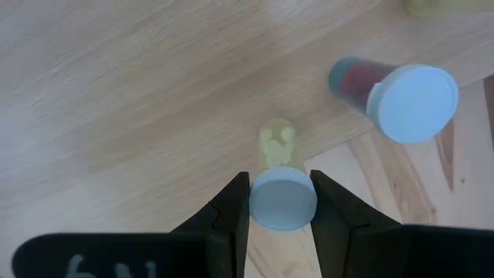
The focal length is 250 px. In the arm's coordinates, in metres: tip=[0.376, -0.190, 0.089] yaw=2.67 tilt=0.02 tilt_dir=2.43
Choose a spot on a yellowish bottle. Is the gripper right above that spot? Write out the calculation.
Yellowish bottle: pixel (275, 127)
Spot straight below the gripper: (276, 182)
Offset right in the picture ≈ 0.003 m
Offset up in the picture ≈ 0.010 m
Picture right, in the arm's axes = (cos(yaw), sin(yaw)) = (cos(2.67), sin(2.67)) = (-0.891, 0.454)
Picture up, in the arm's axes = (-sin(yaw), cos(yaw)) = (-0.454, -0.891)
Move = offset right × picture right + offset up × picture up = 0.003 × (-0.891, 0.454) + 0.010 × (-0.454, -0.891) = (-0.007, -0.008) m
Target = tip + move = (0.376, -0.190) + (-0.007, -0.008) = (0.369, -0.198) m
Length of the move = √((-0.007)² + (-0.008)²) = 0.011 m
Lined up (within 0.02 m)? 0.011 < 0.02, so yes
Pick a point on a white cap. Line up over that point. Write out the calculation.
White cap: pixel (412, 103)
Spot straight below the gripper: (276, 182)
Offset right in the picture ≈ 0.040 m
Offset up in the picture ≈ 0.038 m
Picture right, in the arm's axes = (cos(yaw), sin(yaw)) = (cos(2.67), sin(2.67)) = (-0.891, 0.454)
Picture up, in the arm's axes = (-sin(yaw), cos(yaw)) = (-0.454, -0.891)
Move = offset right × picture right + offset up × picture up = 0.040 × (-0.891, 0.454) + 0.038 × (-0.454, -0.891) = (-0.053, -0.016) m
Target = tip + move = (0.376, -0.190) + (-0.053, -0.016) = (0.323, -0.206) m
Length of the move = √((-0.053)² + (-0.016)²) = 0.055 m
Lined up already (within 0.02 m)? 0.055 ≥ 0.02, so no
